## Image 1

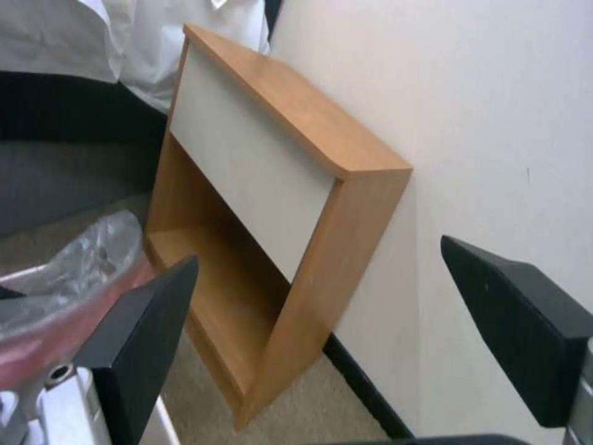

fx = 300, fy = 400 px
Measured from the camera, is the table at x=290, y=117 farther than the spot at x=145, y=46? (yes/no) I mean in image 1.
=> No
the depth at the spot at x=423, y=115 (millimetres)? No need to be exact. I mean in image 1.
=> 645 millimetres
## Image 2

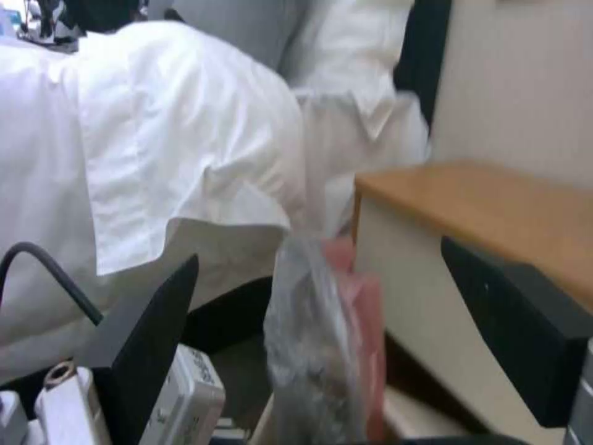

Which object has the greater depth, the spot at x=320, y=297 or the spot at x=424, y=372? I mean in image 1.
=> The spot at x=424, y=372
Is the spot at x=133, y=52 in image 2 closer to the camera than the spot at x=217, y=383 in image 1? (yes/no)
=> Yes
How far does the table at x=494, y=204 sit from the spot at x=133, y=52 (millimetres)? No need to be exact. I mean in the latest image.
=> 481 millimetres
